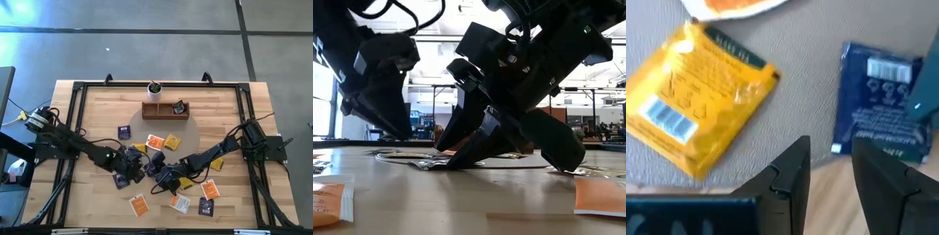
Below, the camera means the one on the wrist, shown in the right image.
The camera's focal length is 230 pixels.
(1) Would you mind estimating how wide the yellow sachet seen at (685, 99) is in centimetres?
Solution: 6.9
